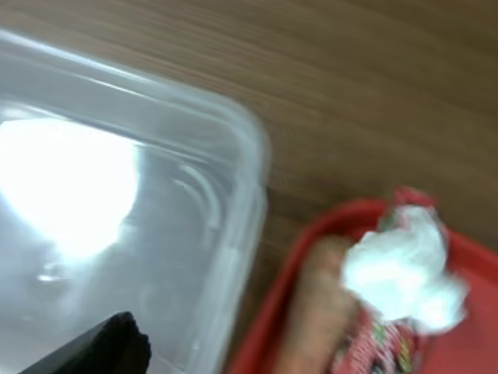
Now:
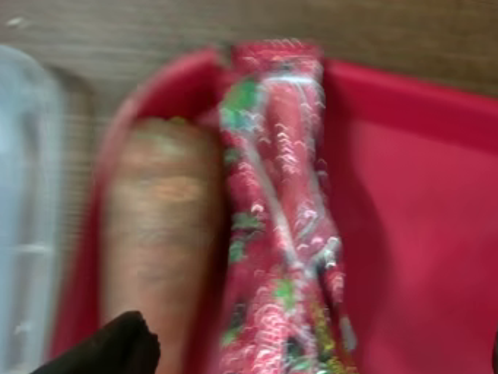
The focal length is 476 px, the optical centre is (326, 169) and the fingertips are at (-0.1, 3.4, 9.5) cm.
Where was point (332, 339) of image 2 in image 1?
[406, 362]
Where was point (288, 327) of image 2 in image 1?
[374, 352]
